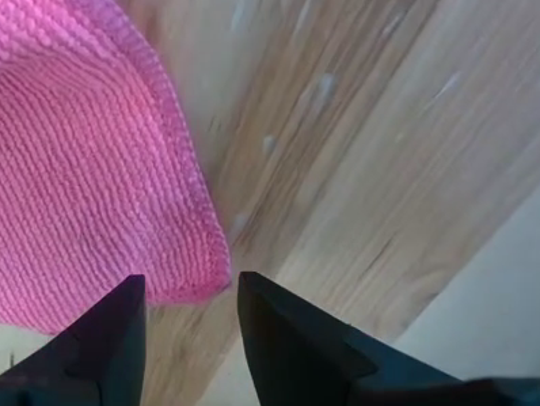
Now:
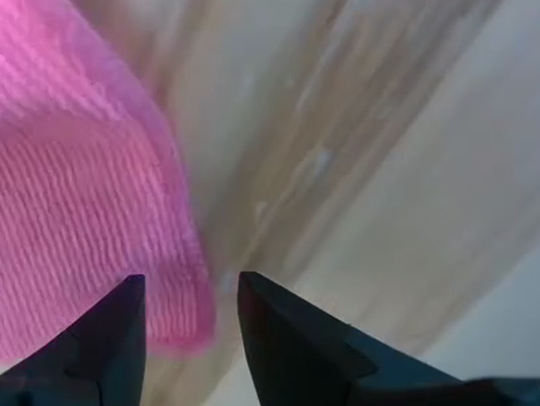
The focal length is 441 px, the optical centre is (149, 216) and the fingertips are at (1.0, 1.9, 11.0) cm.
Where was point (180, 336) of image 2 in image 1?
[195, 285]
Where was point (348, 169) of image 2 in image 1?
[354, 93]
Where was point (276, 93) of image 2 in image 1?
[272, 12]
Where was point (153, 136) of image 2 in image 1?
[147, 74]
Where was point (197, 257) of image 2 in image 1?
[205, 201]
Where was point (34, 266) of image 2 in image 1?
[41, 222]
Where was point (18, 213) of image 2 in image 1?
[18, 167]
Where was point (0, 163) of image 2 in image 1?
out of view
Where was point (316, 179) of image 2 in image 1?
[322, 107]
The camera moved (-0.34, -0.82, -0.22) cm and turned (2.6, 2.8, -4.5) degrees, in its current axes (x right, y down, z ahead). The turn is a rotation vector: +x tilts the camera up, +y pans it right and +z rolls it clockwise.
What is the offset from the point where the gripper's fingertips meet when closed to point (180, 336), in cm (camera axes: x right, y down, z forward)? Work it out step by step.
In image 1: (195, 285)
Lens distortion: small
Without the rotation = (195, 285) rotated by (-2.6, -2.8, 4.5) degrees = (167, 308)
Shift in y = 308 - 336 = -28 px
Pixels from centre = 308 - 216 = 92 px
Depth = (focal length * move down - pixels from centre * move ahead) / shift = (441 * (-0.82) - 92 * (-0.22)) / (-28) = (-361.62 - (-20.24)) / (-28) = -341.38 / (-28) = 12.2 cm
Right of the camera = (x - centre x) * depth / focal length = (180 - 149) * 12.2 / 441 = 0.9 cm
Down from the camera = (y - centre y) * depth / focal length = (336 - 216) * 12.2 / 441 = 3.3 cm
Offset = (right, down, depth) - fingertips = (0.9, 3.3, 12.2) - (1.0, 1.9, 11.0) = (-0.1, 1.4, 1.2) cm
Would the fingertips close on that exact spot? maybe
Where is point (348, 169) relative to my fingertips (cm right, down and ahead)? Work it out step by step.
In image 1: (354, 93)
Lens distortion: small
Without the rotation = (354, 93) rotated by (-2.6, -2.8, 4.5) degrees = (334, 132)
Shift in y = 132 - 169 = -37 px
Pixels from centre = 132 - 216 = -84 px
Depth = (focal length * move down - pixels from centre * move ahead) / shift = (441 * (-0.82) - (-84) * (-0.22)) / (-37) = (-361.62 - 18.48) / (-37) = -380.1 / (-37) = 10.3 cm
Right of the camera = (x - centre x) * depth / focal length = (348 - 149) * 10.3 / 441 = 4.6 cm
Down from the camera = (y - centre y) * depth / focal length = (169 - 216) * 10.3 / 441 = -1.1 cm
Offset = (right, down, depth) - fingertips = (4.6, -1.1, 10.3) - (1.0, 1.9, 11.0) = (3.6, -3.0, -0.7) cm
Would the fingertips close on that exact spot? no
